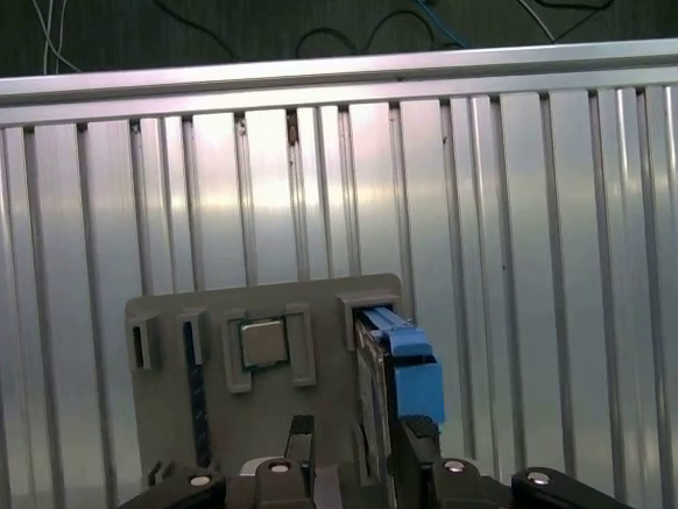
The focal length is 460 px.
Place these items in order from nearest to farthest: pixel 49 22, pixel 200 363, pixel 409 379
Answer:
1. pixel 409 379
2. pixel 200 363
3. pixel 49 22

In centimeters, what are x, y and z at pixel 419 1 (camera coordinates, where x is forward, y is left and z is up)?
(120.9, -21.1, 66.0)

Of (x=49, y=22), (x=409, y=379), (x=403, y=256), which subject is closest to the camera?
(x=409, y=379)

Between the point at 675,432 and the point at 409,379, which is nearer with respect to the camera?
the point at 409,379

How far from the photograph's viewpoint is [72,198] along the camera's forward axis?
13.60 inches

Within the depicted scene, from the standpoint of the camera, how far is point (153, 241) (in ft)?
1.15

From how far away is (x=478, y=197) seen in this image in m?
0.37

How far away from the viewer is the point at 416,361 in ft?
0.66

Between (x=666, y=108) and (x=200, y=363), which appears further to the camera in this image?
(x=666, y=108)

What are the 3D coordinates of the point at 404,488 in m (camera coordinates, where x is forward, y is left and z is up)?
(0.133, -0.019, -0.068)

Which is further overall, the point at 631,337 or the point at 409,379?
the point at 631,337

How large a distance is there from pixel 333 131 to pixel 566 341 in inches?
9.78

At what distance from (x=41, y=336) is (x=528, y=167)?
399 millimetres

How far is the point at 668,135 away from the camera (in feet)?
1.23

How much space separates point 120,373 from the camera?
1.138ft

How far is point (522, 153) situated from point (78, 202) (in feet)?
1.14

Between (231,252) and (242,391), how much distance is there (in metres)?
0.10

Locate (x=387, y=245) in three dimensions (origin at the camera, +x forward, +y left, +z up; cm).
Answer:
(36.0, -3.7, 0.7)

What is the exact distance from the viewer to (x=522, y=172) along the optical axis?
36.8 centimetres

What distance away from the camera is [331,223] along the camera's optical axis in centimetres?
35.7

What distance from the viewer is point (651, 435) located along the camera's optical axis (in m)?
0.37

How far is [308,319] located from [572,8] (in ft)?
4.33

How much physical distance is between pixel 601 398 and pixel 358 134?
0.936ft
